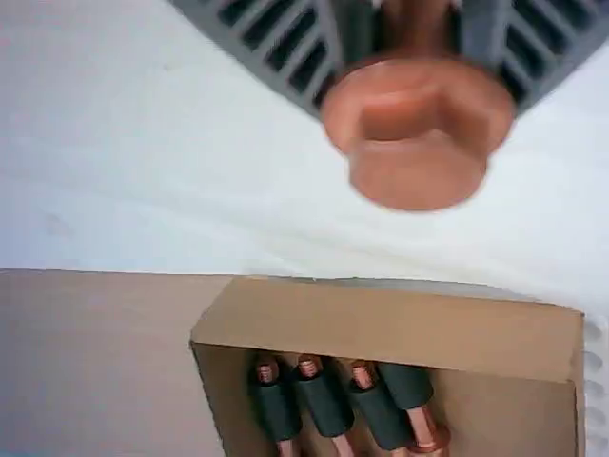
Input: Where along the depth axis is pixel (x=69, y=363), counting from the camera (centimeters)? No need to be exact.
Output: The camera is 24 cm from pixel (x=69, y=363).
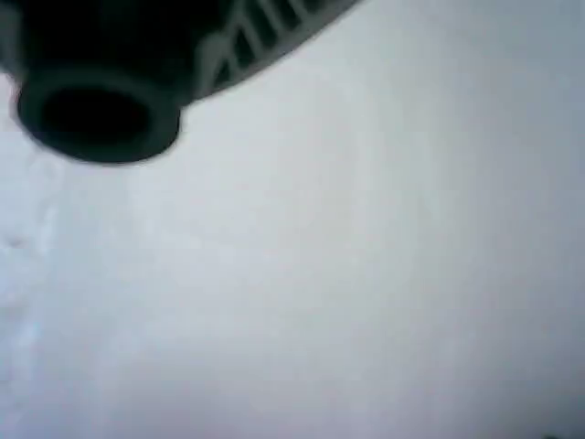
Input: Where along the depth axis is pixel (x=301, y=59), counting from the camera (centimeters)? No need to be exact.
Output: The camera is 19 cm from pixel (x=301, y=59).
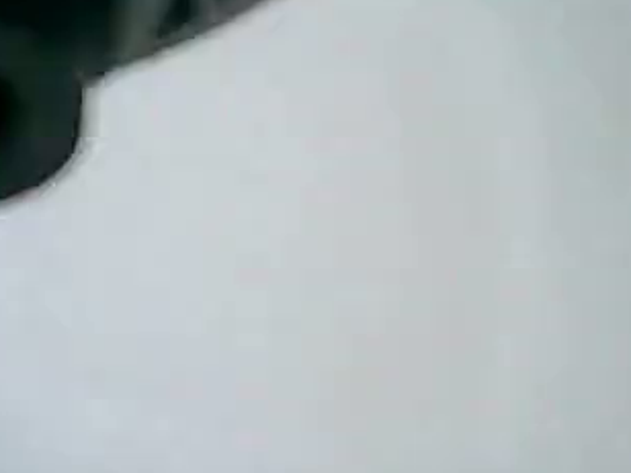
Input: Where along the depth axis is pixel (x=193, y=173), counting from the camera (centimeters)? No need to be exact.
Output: The camera is 19 cm from pixel (x=193, y=173).
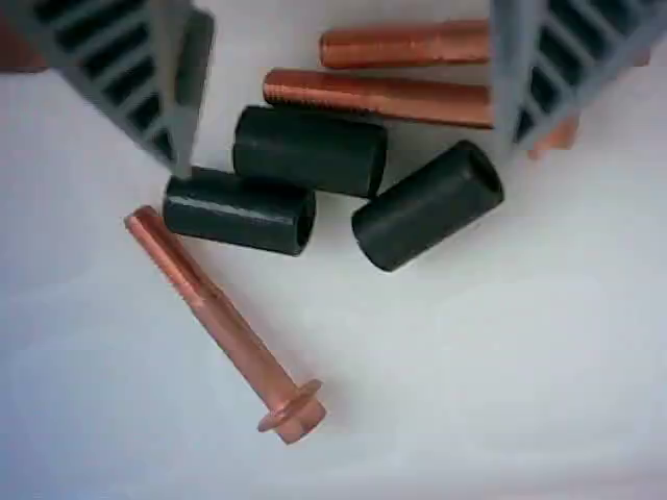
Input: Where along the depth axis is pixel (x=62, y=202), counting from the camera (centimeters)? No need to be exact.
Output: The camera is 20 cm from pixel (x=62, y=202).
